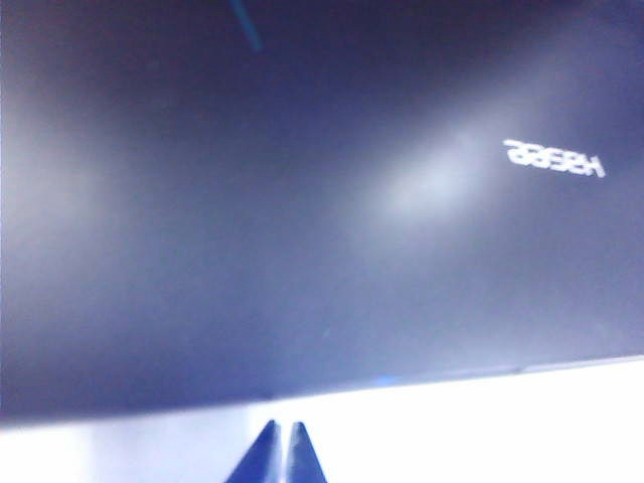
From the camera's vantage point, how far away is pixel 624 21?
0.887 ft

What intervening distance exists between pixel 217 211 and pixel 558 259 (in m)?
0.105

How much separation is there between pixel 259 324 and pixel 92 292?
32 millimetres

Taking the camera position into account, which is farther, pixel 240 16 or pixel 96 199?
pixel 240 16

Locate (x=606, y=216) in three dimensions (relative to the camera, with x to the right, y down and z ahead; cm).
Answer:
(9.8, -0.9, 16.3)

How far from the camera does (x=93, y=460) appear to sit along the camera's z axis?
0.259 ft

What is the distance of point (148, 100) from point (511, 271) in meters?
0.107

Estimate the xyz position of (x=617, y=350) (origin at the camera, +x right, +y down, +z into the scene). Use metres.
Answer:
(0.084, 0.032, 0.135)

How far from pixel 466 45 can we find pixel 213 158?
121mm

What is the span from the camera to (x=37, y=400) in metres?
0.075

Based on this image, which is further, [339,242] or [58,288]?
[339,242]

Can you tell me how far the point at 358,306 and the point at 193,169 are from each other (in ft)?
0.163

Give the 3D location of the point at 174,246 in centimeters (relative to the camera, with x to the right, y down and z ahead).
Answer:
(-3.3, 0.1, 9.6)

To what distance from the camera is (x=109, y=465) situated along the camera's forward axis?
0.263 feet

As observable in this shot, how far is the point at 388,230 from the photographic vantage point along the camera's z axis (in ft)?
0.397

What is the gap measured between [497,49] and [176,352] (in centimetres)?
17.3

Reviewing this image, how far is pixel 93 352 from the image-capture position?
0.268 feet

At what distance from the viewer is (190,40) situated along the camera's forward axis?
12.3 cm

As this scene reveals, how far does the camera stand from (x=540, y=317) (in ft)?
0.422

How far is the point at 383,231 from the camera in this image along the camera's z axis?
0.120 metres

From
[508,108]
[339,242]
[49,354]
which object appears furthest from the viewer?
[508,108]

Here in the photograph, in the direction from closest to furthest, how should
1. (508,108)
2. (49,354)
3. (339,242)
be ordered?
(49,354) → (339,242) → (508,108)
